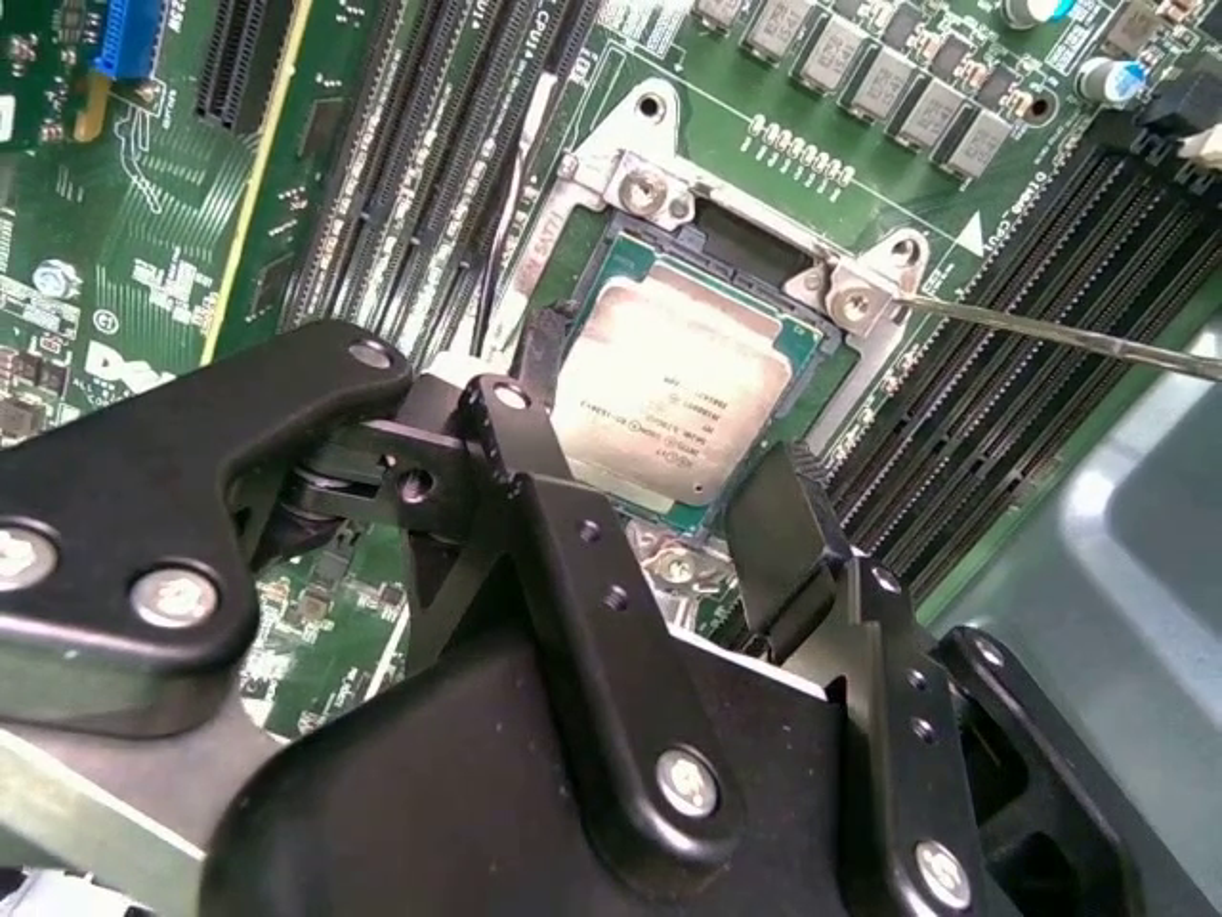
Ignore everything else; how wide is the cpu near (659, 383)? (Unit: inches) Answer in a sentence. The breadth of the cpu near (659, 383) is about 1.7 in.
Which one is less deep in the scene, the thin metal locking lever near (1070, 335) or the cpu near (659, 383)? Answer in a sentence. In this photo, of the thin metal locking lever near (1070, 335) and the cpu near (659, 383), the one closer to the camera is the thin metal locking lever.
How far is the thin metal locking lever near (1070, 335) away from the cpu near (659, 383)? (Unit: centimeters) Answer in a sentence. The vector from the thin metal locking lever near (1070, 335) to the cpu near (659, 383) has a length of 7.2 cm.
